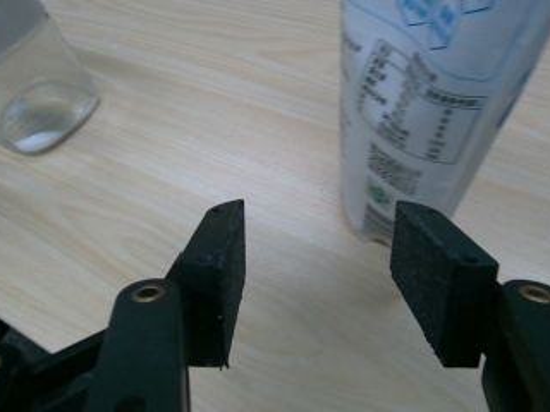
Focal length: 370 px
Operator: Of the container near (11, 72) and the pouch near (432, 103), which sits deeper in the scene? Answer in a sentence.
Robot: Between the pouch near (432, 103) and the container near (11, 72), the one that lies farther from the camera is the container.
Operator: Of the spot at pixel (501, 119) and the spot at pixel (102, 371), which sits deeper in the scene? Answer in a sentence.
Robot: Between the spot at pixel (102, 371) and the spot at pixel (501, 119), the one that lies farther from the camera is the spot at pixel (501, 119).
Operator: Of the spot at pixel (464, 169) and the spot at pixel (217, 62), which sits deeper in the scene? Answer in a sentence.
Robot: Between the spot at pixel (217, 62) and the spot at pixel (464, 169), the one that lies farther from the camera is the spot at pixel (217, 62).
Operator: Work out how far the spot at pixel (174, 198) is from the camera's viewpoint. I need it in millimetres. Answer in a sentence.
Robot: The distance from the camera to the spot at pixel (174, 198) is 229 mm.
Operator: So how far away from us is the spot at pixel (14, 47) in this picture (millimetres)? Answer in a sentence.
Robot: In camera coordinates, the spot at pixel (14, 47) has a depth of 214 mm.
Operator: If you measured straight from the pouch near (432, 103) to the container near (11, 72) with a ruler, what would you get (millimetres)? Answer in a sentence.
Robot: The real-world distance between the pouch near (432, 103) and the container near (11, 72) is approximately 234 mm.
